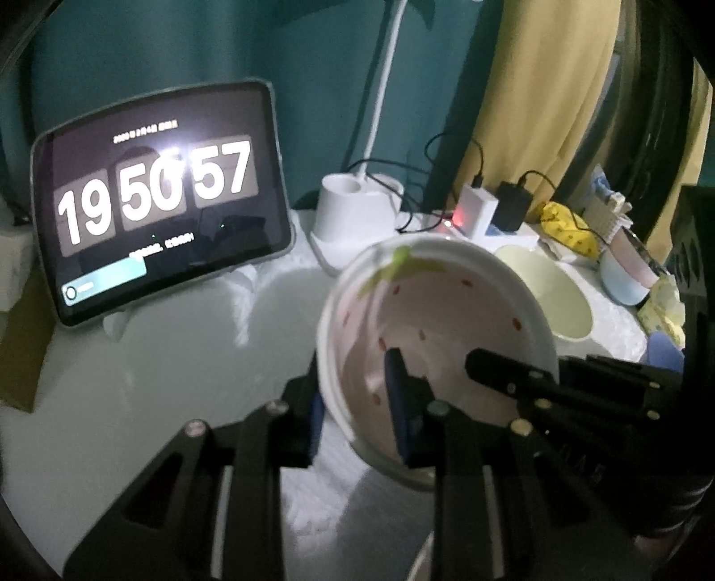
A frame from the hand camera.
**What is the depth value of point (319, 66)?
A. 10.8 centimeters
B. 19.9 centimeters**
B

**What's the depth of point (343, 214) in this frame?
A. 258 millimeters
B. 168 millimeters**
A

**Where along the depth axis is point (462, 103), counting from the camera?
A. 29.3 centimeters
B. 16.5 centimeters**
A

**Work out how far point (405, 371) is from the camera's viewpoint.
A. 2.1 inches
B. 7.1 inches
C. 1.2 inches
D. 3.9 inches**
D

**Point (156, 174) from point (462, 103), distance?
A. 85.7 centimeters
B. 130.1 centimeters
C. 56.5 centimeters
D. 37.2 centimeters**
D

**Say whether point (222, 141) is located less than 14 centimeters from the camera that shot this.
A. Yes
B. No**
B

